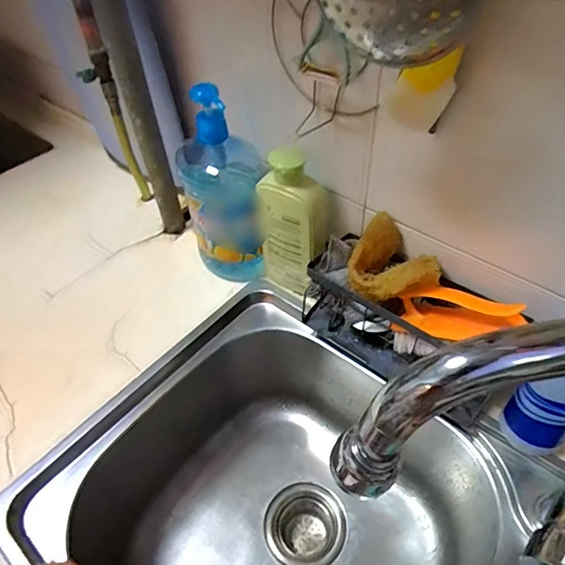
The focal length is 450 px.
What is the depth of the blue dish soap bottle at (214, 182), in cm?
59.5
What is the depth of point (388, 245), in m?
0.479
